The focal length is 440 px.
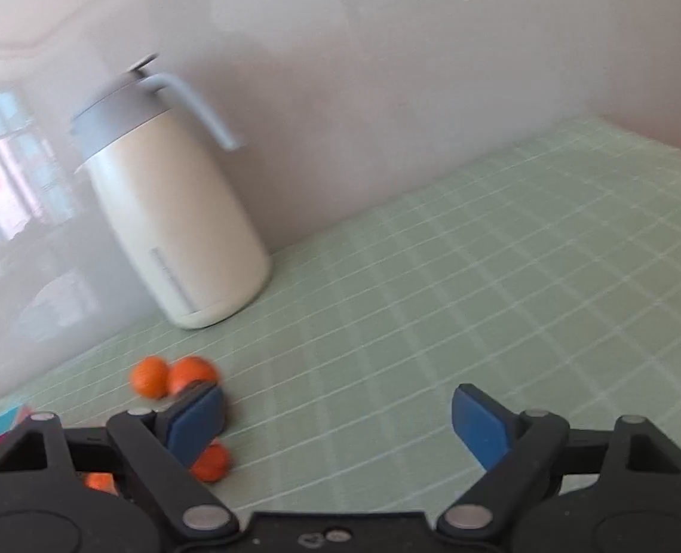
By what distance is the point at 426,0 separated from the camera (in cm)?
45.5

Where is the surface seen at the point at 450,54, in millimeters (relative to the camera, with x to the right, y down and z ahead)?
(135, -273, 486)

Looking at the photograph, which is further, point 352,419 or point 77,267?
point 77,267

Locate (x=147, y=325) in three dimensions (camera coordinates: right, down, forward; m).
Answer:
(-0.245, 0.061, 0.526)

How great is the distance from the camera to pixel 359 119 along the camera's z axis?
508mm

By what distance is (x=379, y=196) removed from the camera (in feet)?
1.80

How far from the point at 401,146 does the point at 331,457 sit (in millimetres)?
394

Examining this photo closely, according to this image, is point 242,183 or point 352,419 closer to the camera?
point 352,419

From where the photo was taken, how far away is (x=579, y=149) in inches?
17.37

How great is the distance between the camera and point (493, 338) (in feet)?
0.90

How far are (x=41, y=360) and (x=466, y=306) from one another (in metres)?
0.63

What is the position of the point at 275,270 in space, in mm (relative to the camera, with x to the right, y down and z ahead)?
(-73, -6, 496)

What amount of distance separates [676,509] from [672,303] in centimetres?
23.2

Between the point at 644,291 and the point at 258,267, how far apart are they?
36.2 cm

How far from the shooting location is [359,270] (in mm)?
417

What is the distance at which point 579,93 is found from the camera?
0.52m

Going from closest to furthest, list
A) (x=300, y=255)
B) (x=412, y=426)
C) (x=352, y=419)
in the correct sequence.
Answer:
(x=412, y=426)
(x=352, y=419)
(x=300, y=255)

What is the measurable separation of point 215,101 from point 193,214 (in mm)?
160

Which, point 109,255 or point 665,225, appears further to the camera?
point 109,255

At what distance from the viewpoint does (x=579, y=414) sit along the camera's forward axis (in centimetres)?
19.7

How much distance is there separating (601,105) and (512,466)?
0.65m

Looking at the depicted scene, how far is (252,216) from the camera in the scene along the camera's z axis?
1.766 feet

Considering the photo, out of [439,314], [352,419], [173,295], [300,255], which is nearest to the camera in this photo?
[352,419]
